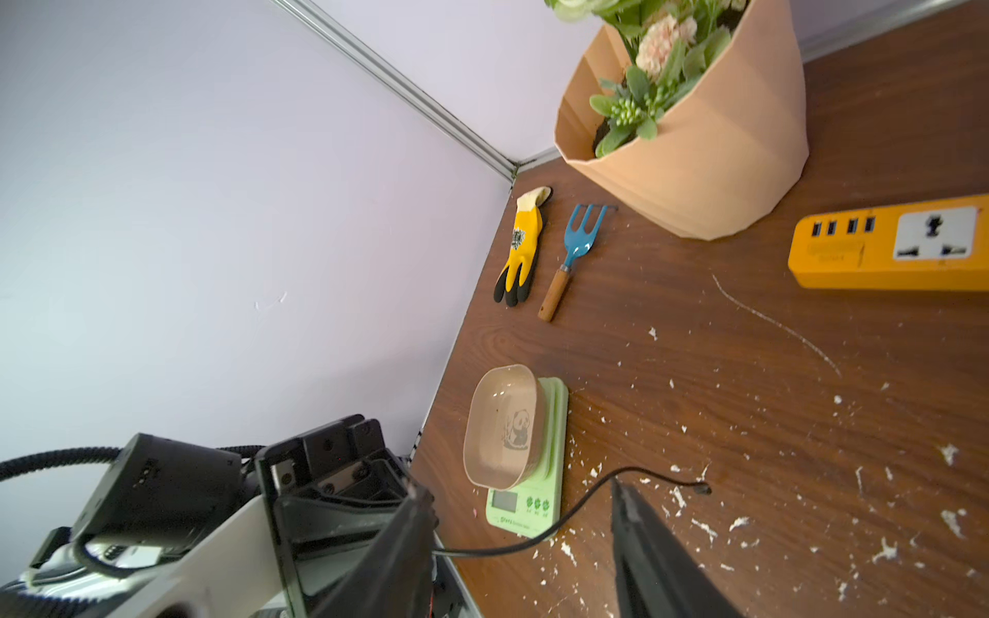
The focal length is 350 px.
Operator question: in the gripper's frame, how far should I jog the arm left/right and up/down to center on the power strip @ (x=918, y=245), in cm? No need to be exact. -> 27 right and 2 up
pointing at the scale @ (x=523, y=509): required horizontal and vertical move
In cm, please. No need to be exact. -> 1 right and 32 down
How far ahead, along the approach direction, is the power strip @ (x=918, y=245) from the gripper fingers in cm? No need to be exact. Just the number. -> 17
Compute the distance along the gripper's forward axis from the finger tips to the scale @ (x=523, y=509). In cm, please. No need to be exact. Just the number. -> 22
